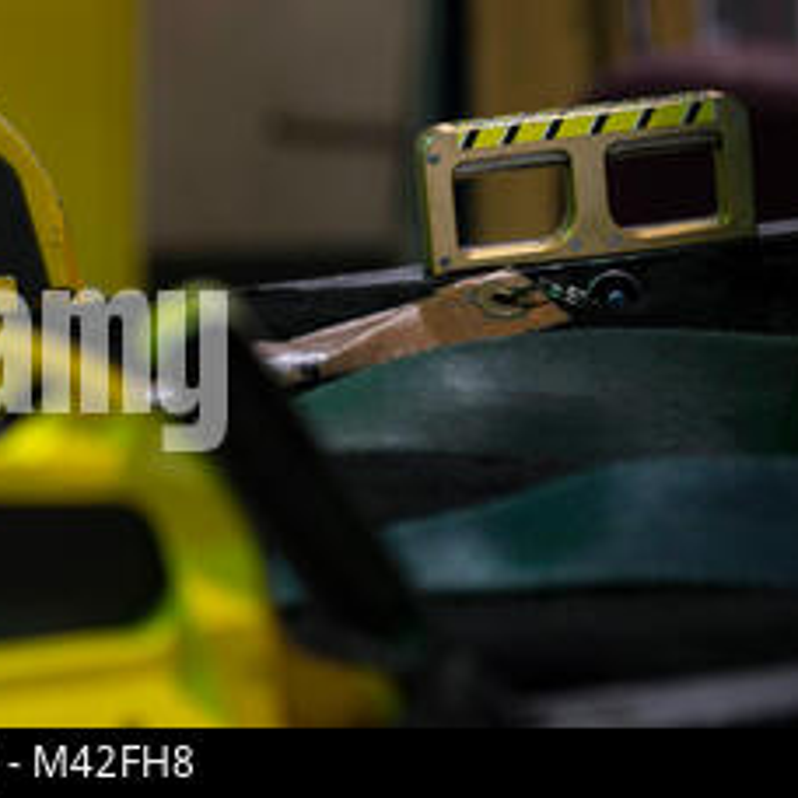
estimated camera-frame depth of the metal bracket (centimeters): 95.5
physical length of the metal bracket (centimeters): 12.5
